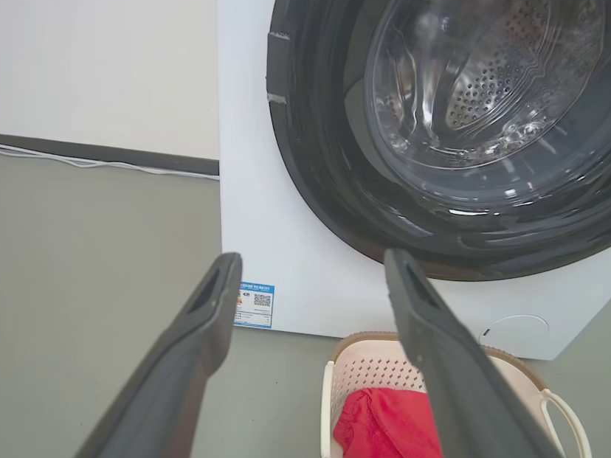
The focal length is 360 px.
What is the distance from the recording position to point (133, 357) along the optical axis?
619 mm

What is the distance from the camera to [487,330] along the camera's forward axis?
2.137 feet

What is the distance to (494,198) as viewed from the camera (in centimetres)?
48.5

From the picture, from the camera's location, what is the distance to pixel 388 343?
0.547 m

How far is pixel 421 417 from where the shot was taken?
49.2 cm

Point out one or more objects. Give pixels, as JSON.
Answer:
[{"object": "basket", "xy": [367, 374]}]

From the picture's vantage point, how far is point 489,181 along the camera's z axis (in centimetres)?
48.8

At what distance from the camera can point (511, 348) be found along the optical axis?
671mm

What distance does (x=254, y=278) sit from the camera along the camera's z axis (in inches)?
23.82
